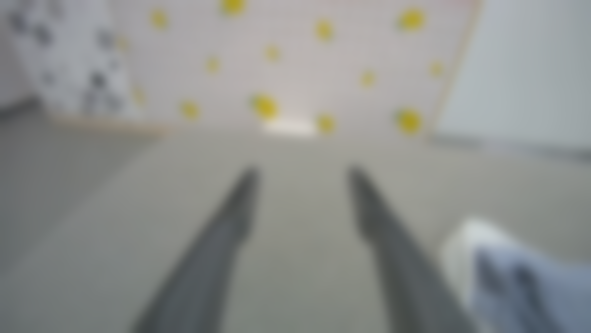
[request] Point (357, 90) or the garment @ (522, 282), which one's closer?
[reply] The garment @ (522, 282) sits closer.
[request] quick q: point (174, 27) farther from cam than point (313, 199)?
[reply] Yes.
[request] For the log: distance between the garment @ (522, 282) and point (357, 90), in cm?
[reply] Around 80.1 cm.
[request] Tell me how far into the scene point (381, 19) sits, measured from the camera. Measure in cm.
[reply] Roughly 73.9 cm.
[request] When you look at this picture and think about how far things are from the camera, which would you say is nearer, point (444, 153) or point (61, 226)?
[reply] Should be point (61, 226).
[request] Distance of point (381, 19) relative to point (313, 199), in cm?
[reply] My estimate is 73.0 cm.
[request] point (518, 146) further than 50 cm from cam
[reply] Yes.
